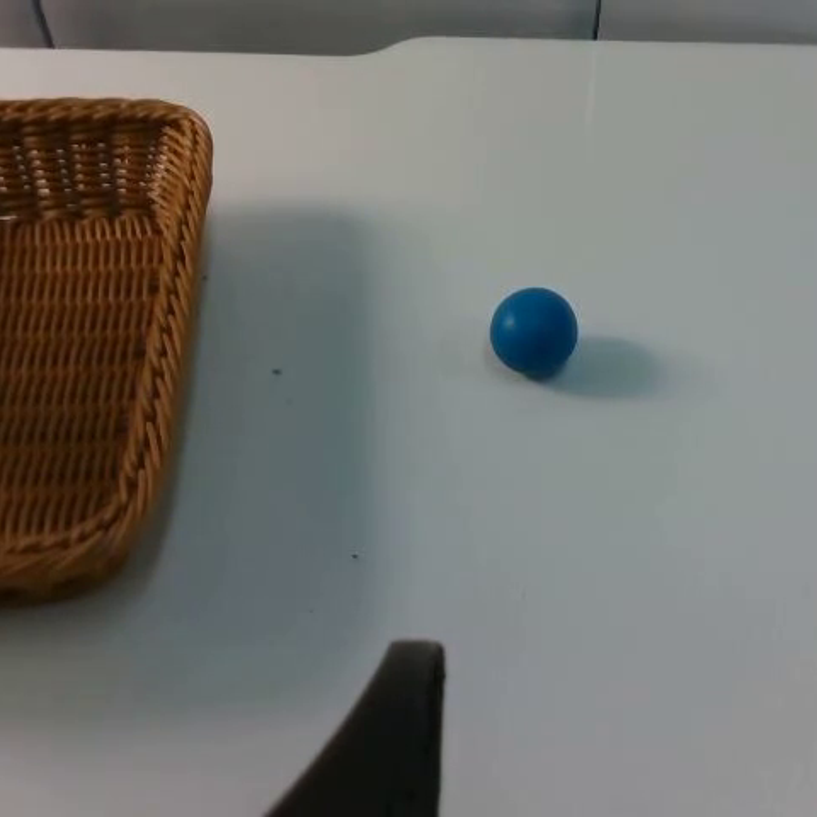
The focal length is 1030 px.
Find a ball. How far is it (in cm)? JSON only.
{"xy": [533, 329], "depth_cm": 50.0}
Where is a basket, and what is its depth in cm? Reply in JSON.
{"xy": [45, 325], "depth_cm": 53.4}
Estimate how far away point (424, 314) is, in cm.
55.9
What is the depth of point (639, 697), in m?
0.416
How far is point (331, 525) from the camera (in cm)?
46.7
